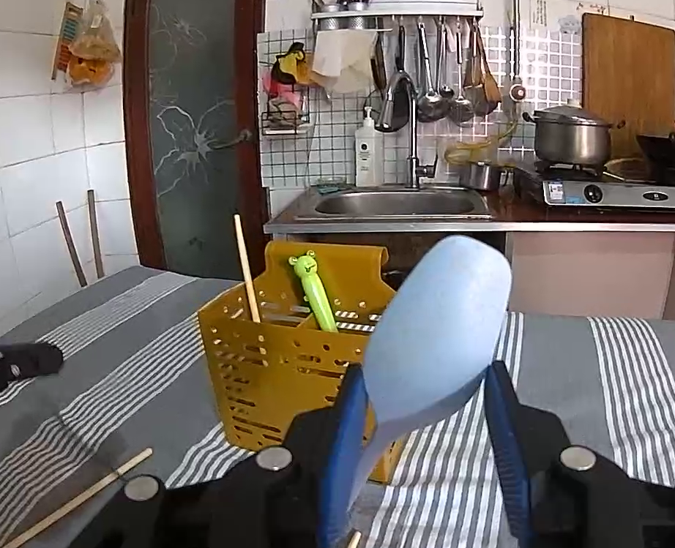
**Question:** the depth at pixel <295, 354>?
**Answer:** 31.8 centimeters

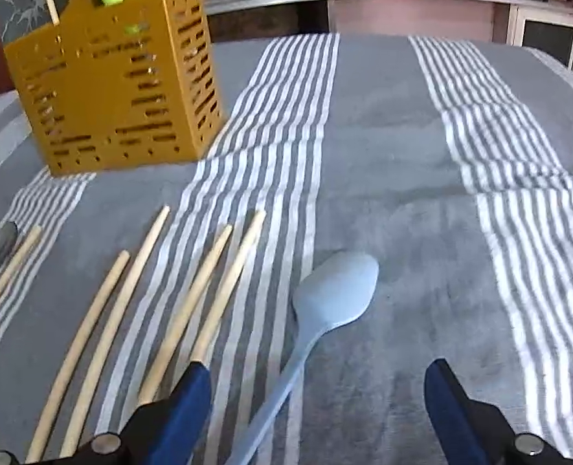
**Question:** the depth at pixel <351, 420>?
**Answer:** 13.5 centimeters

